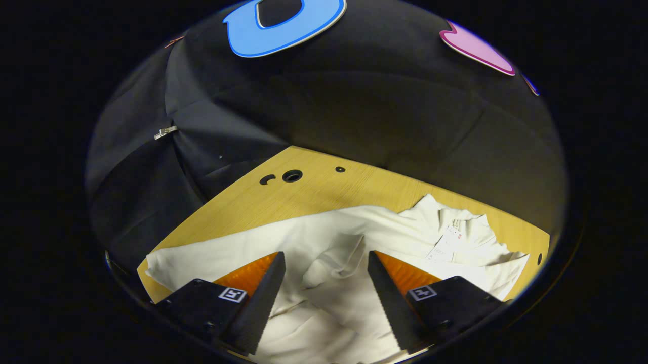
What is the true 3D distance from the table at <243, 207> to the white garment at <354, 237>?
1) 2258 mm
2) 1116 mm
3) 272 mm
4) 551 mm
3
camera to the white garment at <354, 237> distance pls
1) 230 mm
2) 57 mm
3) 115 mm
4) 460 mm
1
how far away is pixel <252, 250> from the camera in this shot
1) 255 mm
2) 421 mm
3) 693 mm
1
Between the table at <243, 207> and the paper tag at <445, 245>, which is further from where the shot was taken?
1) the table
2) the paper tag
1
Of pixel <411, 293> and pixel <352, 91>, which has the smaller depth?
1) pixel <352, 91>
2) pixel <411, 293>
2
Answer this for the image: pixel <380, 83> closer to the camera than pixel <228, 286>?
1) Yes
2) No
2
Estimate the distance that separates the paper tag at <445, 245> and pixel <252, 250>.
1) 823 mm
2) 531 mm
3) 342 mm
3
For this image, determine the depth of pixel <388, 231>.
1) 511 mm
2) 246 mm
2
